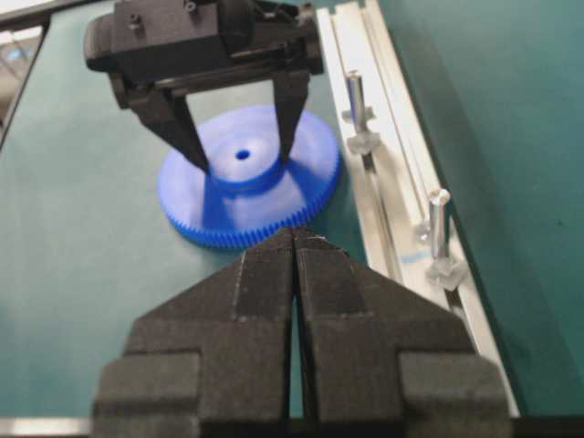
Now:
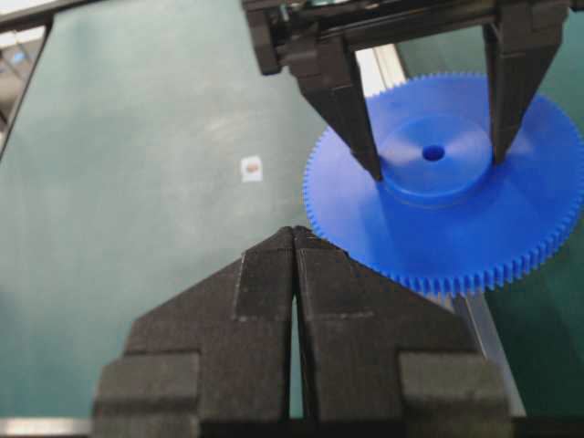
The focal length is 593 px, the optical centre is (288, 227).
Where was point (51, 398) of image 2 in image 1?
[44, 409]
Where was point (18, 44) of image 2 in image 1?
[15, 42]
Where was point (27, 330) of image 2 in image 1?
[21, 339]
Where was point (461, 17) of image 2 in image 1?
moved
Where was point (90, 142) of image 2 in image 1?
[87, 146]
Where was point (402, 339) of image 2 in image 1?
on the gripper
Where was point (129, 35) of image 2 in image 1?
hidden
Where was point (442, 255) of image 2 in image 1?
moved
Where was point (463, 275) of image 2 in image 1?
moved
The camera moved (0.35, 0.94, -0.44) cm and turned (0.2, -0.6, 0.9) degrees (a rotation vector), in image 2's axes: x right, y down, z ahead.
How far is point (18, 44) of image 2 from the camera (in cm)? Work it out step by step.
Match in image 1: (15, 42)
Lens distortion: small
Corrected for the turn = (15, 42) rotated by (-0.2, 0.6, -0.9) degrees = (20, 49)
Parallax in y = 49 - 44 = 5 px, too small to triangulate
Depth by eye ≈ 71.8 cm
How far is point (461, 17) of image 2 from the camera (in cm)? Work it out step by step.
Match in image 1: it moved, so can't triangulate
Depth by eye ≈ 20.8 cm
